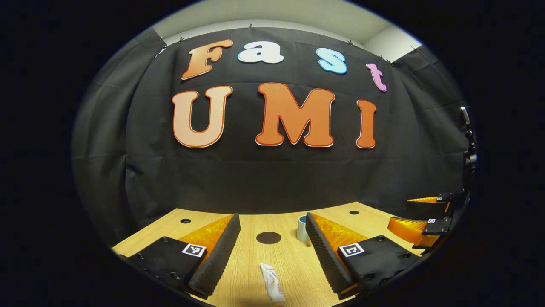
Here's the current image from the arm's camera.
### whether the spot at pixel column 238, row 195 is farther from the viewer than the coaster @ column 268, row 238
Yes.

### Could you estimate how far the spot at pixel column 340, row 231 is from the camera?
Around 86mm.

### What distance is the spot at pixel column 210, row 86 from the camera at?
Around 456mm.

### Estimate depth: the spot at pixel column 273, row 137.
Around 510mm.

